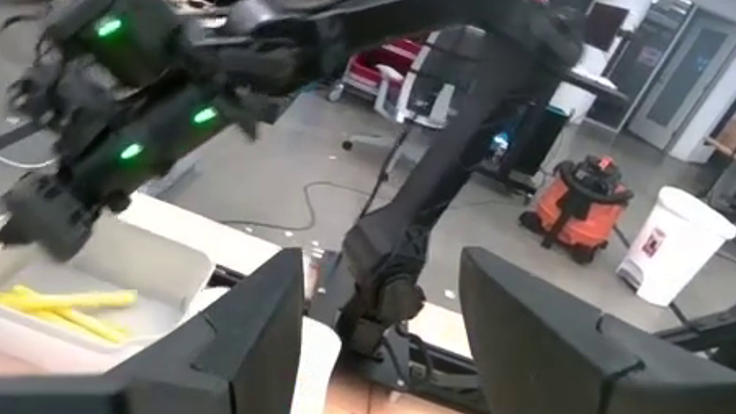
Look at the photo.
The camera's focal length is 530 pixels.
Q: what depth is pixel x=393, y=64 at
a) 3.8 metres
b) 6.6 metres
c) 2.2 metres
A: a) 3.8 metres
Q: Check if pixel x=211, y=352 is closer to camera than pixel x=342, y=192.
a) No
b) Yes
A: b) Yes
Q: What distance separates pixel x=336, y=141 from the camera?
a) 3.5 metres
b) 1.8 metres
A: a) 3.5 metres
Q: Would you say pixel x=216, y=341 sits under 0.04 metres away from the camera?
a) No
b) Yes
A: a) No
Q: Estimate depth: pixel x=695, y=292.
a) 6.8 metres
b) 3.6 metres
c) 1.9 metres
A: b) 3.6 metres
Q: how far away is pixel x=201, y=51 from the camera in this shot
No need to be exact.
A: 0.3 metres
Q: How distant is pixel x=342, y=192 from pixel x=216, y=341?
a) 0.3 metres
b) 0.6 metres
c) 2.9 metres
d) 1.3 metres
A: c) 2.9 metres
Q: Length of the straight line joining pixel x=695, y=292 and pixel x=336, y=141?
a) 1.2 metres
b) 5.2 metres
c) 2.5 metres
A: c) 2.5 metres
